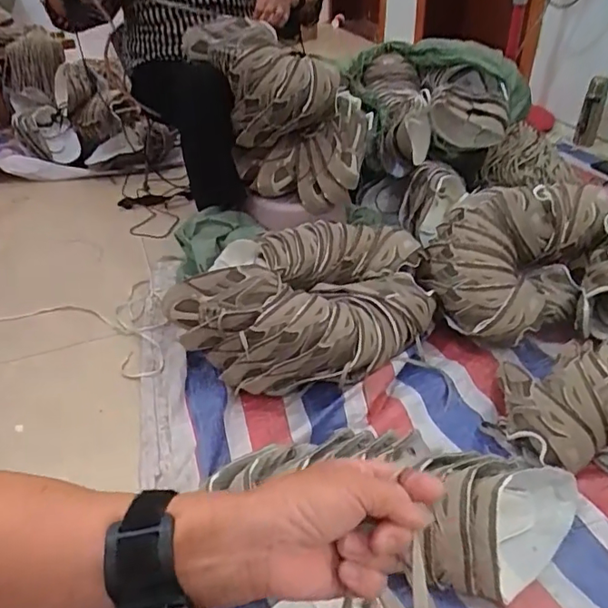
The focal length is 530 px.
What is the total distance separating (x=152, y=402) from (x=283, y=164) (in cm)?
63.0

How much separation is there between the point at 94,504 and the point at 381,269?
90.2 centimetres

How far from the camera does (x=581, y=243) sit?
1.108m

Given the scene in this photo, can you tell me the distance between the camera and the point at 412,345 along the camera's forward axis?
1.085 meters

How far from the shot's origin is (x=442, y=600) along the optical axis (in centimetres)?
71.3

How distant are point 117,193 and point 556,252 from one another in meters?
1.331

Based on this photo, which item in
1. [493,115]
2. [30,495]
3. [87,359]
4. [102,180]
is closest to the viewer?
[30,495]

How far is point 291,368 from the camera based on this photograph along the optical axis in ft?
3.184

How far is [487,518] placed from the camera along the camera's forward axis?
674 mm

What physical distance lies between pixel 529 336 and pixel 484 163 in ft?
1.911

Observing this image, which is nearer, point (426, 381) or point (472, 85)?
point (426, 381)

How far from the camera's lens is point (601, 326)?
3.494ft

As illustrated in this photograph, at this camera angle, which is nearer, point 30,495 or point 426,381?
point 30,495

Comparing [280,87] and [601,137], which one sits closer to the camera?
[280,87]

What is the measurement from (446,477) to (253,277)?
49.7 centimetres

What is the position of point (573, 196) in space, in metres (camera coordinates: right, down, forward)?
(0.553, -0.221, 1.096)

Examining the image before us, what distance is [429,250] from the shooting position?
3.823ft

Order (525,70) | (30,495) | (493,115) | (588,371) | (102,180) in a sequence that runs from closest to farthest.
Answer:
(30,495), (588,371), (493,115), (102,180), (525,70)

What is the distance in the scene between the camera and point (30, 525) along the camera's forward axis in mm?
269

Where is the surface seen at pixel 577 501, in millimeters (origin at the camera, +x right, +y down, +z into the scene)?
(415, 299, 809)

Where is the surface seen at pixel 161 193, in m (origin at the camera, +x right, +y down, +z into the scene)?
(-0.479, -0.369, 1.788)

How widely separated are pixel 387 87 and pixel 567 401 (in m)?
1.074

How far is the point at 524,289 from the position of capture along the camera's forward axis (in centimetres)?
105.3
